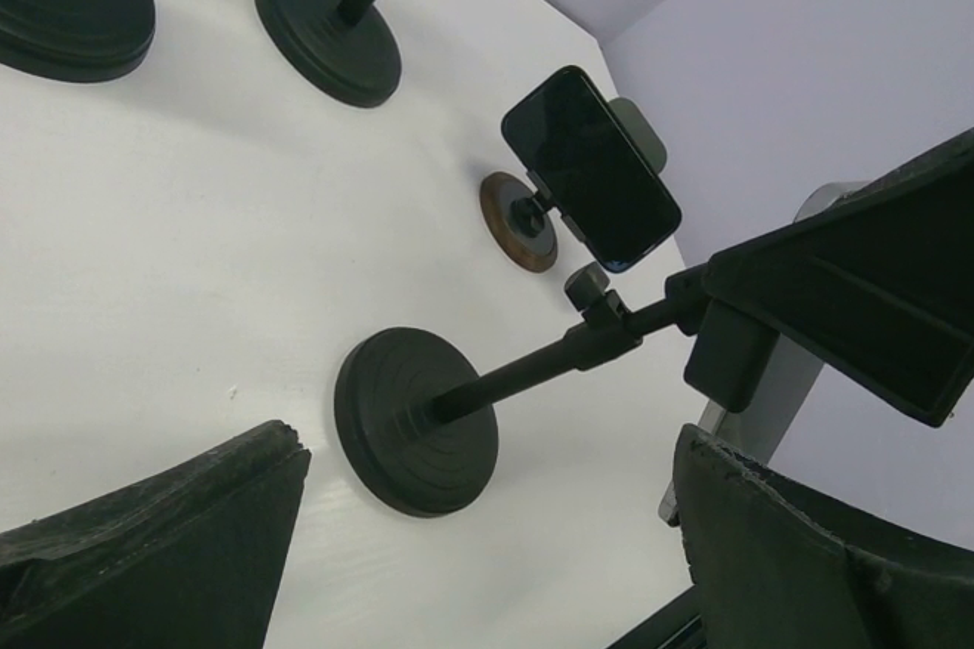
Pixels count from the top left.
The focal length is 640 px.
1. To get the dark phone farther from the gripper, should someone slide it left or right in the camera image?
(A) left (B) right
B
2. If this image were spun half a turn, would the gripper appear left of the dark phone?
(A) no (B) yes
A
